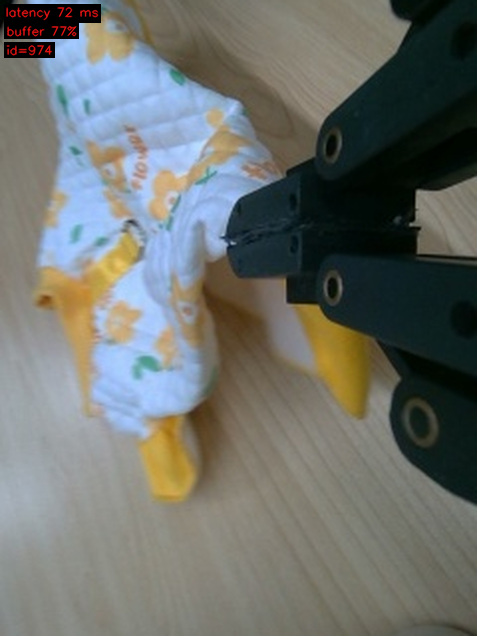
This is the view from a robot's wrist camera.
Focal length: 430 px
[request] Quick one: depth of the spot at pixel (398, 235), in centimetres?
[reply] About 7.9 cm.
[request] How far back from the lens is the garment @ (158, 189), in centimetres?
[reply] About 17.9 cm.
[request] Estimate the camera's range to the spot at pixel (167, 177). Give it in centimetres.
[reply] About 17.4 cm.
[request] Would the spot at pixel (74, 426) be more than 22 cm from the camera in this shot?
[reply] Yes.
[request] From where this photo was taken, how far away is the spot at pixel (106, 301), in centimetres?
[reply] About 23.9 cm.
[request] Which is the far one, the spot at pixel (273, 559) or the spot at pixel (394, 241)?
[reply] The spot at pixel (273, 559).
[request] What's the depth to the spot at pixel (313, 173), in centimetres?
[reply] About 7.7 cm.
